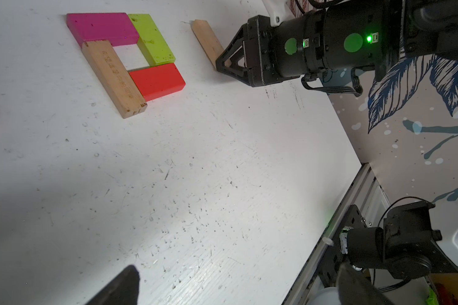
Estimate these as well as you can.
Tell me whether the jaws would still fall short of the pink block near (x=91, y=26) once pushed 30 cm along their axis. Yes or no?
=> no
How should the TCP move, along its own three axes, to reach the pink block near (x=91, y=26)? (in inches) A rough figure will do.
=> 6 to the left, 4 up, 7 forward
